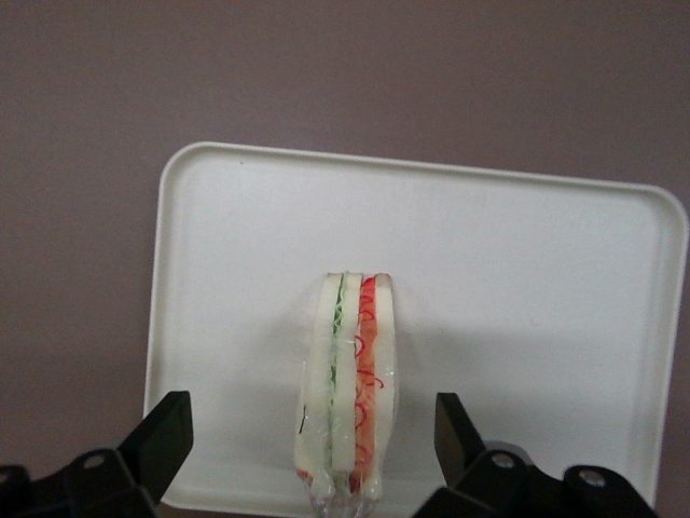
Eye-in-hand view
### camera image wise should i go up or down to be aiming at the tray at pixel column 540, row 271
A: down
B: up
B

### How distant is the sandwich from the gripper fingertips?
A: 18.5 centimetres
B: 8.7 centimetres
B

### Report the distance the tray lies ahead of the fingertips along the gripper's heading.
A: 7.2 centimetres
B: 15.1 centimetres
B

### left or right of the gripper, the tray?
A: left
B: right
B

